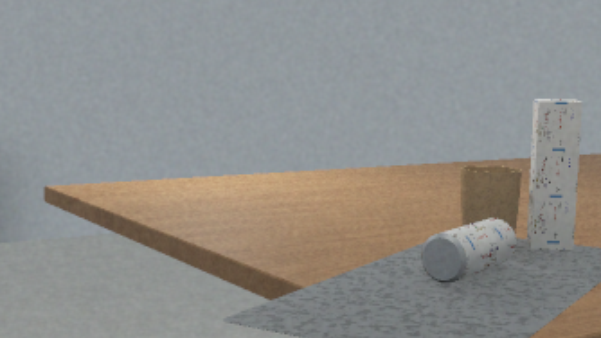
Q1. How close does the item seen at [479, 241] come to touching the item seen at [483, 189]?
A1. 6 cm

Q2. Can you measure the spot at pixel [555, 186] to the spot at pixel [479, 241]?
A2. 21 cm

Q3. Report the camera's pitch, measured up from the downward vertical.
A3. 83°

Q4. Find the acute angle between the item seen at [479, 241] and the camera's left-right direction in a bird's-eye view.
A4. 53°

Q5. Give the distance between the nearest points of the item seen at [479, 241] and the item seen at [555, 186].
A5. 10 cm

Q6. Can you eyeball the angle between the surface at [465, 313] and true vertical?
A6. 90°

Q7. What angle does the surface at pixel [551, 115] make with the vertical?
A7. 0°

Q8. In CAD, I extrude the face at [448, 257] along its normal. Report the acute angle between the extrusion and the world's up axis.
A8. 90°

